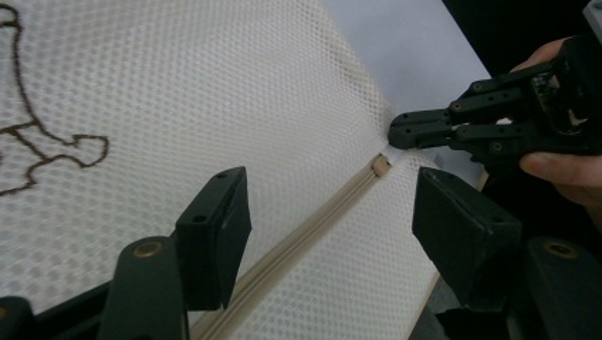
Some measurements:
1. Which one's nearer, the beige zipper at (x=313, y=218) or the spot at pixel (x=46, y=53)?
The spot at pixel (x=46, y=53).
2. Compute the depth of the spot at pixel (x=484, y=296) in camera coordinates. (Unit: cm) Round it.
7 cm.
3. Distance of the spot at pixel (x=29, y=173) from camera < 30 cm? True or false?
True.
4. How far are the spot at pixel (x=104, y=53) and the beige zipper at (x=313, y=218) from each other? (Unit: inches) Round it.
5 in.
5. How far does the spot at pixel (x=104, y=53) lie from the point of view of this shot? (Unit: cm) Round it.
14 cm.
